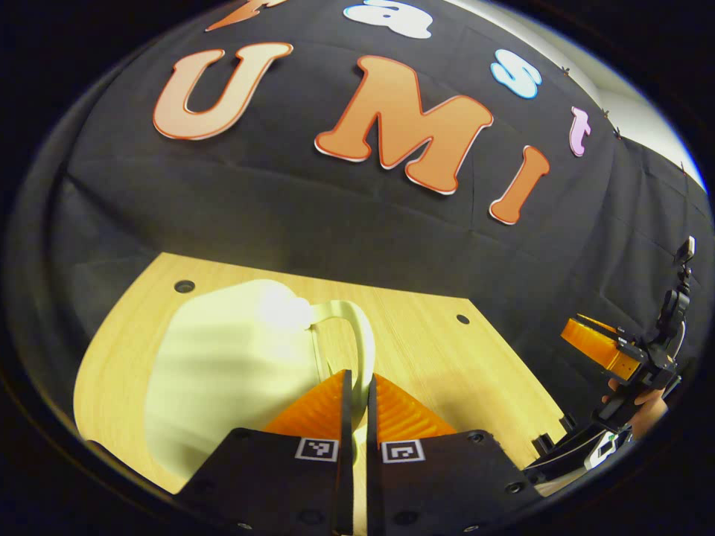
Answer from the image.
Pixel (x=320, y=423) and pixel (x=256, y=149): which of them is farther from the lens?
Answer: Pixel (x=256, y=149) is further away.
How much is the distance from pixel (x=320, y=423) to pixel (x=278, y=167)?
Answer: Just about 19.7 inches.
Depth of pixel (x=485, y=238) from the viewer?
Answer: 26.8 inches.
How far is it from pixel (x=270, y=184) over to pixel (x=485, y=238)?
Answer: approx 25.6 inches
What's the length of the vector from pixel (x=181, y=173) to pixel (x=269, y=147)?
Answer: About 8.7 inches apart.
How far from the camera would you say pixel (x=270, y=184) is?
Answer: It's about 18.1 inches away.
